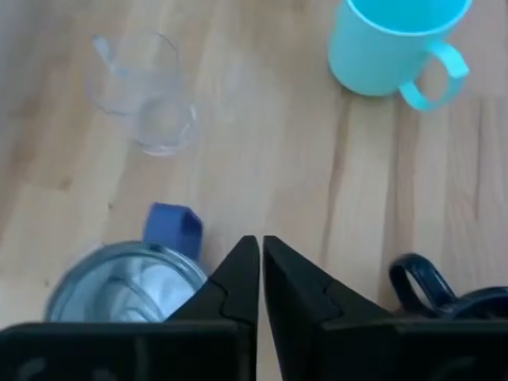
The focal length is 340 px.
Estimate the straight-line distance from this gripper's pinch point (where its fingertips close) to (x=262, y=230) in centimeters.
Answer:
18.1

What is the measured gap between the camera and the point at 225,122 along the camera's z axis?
320mm

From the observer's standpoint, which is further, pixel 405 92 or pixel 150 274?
pixel 405 92

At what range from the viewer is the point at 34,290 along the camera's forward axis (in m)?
0.277

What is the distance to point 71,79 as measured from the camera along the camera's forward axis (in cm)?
33.8

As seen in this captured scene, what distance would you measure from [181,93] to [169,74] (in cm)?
2.6

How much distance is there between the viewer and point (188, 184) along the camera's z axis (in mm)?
303

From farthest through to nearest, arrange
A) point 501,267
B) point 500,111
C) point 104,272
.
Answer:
point 500,111 > point 501,267 > point 104,272

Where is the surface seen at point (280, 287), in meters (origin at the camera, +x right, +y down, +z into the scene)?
(0.006, 0.023, 0.081)

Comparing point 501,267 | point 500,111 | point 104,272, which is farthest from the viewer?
point 500,111

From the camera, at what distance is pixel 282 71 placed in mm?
334

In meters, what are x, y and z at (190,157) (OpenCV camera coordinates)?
(-0.058, -0.030, 0.310)

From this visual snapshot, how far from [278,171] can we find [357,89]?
0.328 ft

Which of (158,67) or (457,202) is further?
(158,67)

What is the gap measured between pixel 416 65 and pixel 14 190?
14.24 inches

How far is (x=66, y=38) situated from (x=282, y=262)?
1.264ft

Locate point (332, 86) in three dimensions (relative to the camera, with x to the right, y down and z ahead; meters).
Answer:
(0.073, -0.098, 0.328)

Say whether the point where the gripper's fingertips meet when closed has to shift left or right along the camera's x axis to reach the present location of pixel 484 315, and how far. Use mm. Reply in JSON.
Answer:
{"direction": "right", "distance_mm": 124}

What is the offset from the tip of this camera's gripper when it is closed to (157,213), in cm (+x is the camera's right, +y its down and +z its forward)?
(-6.3, -0.6, 10.1)

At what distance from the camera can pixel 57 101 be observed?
0.331 meters

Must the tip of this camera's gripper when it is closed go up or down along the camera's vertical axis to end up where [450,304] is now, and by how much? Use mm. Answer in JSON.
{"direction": "down", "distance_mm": 43}

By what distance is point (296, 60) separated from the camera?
13.29 inches

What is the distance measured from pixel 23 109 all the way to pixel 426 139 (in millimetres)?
386

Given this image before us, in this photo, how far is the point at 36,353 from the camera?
34 mm

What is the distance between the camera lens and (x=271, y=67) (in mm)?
336

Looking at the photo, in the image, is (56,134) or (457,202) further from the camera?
(56,134)

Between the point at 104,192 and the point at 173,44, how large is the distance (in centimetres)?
16.6
